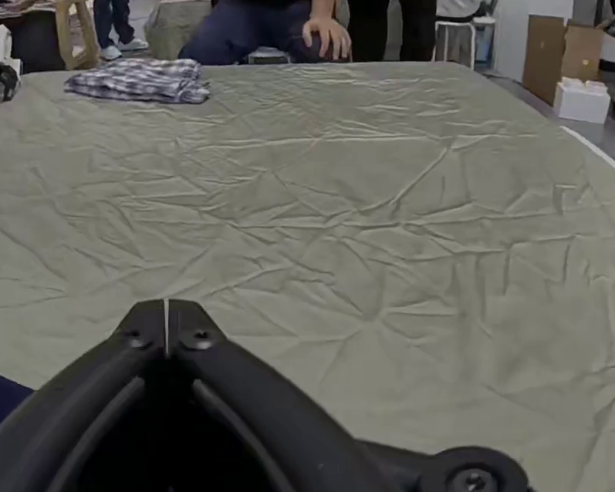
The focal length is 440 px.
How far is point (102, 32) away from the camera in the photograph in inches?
108.11

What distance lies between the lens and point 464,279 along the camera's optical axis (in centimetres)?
43.7

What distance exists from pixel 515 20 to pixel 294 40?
2065mm

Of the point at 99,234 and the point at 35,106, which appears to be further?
the point at 35,106

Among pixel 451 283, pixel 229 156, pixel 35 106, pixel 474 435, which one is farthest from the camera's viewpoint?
pixel 35 106

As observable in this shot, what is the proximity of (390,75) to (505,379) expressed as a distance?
2.708 feet

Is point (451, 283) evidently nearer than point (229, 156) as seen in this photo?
Yes

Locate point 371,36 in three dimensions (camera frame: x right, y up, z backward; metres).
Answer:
(0.283, 0.779, -1.577)

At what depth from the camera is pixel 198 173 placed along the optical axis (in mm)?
574

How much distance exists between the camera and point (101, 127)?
2.240ft

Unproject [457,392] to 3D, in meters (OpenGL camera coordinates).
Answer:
(0.121, -0.117, -0.333)

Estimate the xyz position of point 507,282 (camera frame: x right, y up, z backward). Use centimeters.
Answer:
(20.3, -4.7, -43.2)

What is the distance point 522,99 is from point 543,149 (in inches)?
82.19

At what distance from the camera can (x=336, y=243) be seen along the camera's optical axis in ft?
1.560

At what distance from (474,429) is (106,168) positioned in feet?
1.784

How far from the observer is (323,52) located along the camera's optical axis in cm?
106.5

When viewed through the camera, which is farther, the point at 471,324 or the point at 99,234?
the point at 99,234

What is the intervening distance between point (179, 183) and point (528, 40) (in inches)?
107.10

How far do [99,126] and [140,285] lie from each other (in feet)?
1.431

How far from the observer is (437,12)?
1.890m

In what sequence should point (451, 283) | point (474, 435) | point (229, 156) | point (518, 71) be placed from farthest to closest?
point (518, 71) → point (229, 156) → point (451, 283) → point (474, 435)

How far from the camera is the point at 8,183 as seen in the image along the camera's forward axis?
0.505m

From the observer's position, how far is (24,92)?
32.59 inches
